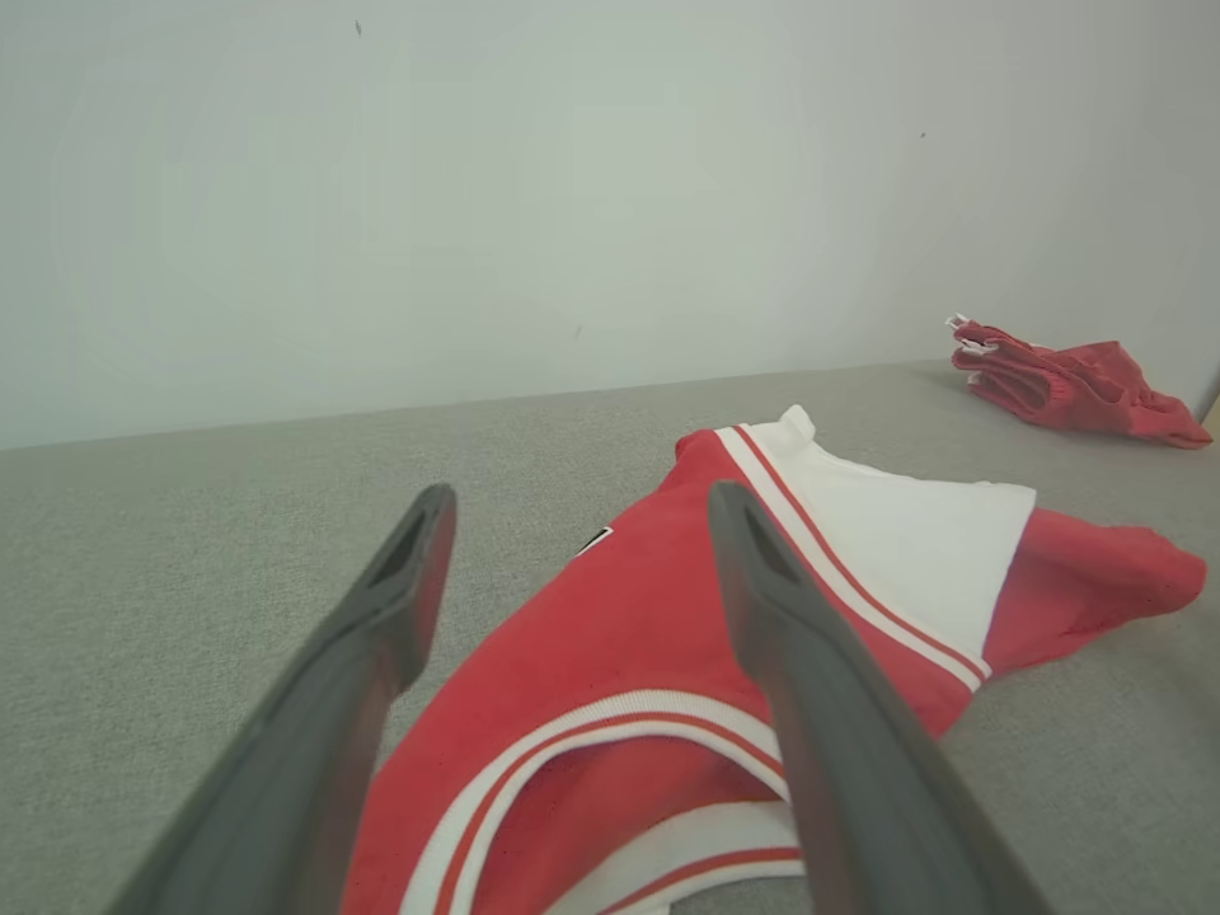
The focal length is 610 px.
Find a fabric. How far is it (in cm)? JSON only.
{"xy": [1073, 389], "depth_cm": 43.5}
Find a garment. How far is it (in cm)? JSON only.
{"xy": [581, 789], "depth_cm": 17.0}
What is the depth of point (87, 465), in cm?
34.7
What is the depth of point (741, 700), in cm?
19.0
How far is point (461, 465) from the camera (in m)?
0.356
